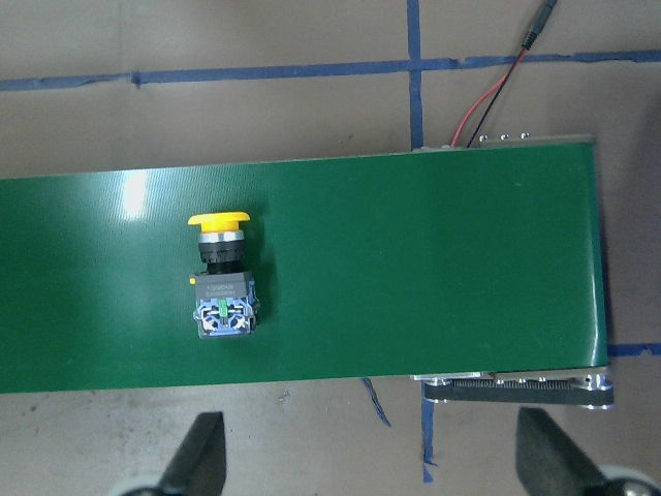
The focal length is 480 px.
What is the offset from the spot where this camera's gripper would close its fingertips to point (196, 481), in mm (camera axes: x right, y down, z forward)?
(-45, -1, -44)

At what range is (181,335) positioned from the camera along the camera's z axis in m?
0.329

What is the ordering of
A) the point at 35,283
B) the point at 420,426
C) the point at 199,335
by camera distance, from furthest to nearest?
the point at 420,426 > the point at 35,283 > the point at 199,335

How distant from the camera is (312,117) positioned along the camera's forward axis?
400 mm

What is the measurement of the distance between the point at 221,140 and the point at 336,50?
122 millimetres

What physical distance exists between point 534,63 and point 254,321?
1.007 feet

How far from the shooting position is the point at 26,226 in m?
0.334

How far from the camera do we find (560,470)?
0.117 metres

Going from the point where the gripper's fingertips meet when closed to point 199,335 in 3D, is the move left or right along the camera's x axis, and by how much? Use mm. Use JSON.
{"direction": "left", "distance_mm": 97}

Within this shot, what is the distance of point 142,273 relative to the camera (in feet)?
1.090

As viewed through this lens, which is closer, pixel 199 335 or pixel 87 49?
pixel 199 335

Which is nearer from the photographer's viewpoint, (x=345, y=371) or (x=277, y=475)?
(x=345, y=371)

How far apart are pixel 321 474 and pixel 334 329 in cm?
14.8

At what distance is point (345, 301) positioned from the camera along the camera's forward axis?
0.327 meters

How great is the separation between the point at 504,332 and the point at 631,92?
0.777 feet

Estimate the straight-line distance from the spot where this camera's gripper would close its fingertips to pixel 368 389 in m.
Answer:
0.243

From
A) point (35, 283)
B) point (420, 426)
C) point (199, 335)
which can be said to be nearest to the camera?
point (199, 335)

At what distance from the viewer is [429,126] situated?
0.397 metres

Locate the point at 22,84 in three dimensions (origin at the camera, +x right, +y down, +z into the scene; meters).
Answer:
(-0.265, -0.140, 0.408)

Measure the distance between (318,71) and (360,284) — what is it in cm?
19.0

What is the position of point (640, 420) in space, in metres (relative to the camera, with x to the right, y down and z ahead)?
(0.251, 0.140, 0.389)

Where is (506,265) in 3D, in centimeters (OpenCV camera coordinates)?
(11.8, 1.2, 32.5)

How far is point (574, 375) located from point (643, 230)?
0.155 meters

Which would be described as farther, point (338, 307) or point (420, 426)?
point (420, 426)

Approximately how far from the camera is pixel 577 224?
1.065ft

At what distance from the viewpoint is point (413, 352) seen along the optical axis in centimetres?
32.4

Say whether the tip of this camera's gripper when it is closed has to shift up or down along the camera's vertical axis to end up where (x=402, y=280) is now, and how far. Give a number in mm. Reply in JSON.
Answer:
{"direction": "up", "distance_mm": 36}
